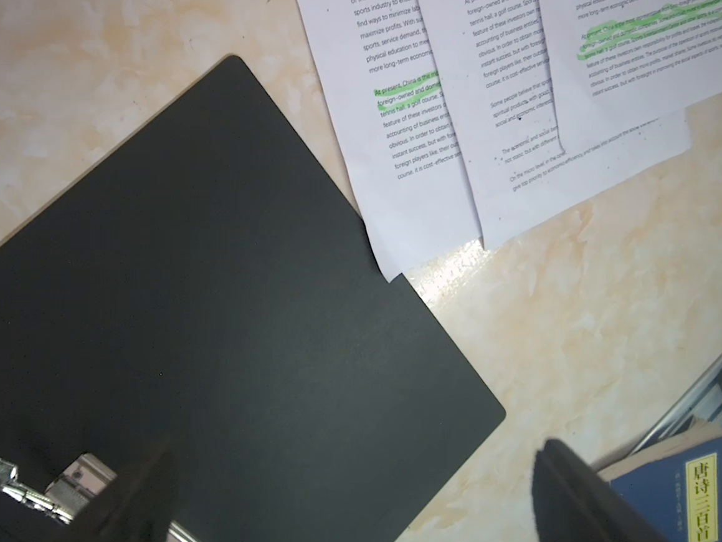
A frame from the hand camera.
Prompt: What is the remaining forward travel for the fingers to reach the folder at pixel x=193, y=272 (millimeters)? No need to be exact.
Response: It's 144mm.

Prompt: is the folder at pixel x=193, y=272 on the gripper's right side
Answer yes or no.
Response: No.

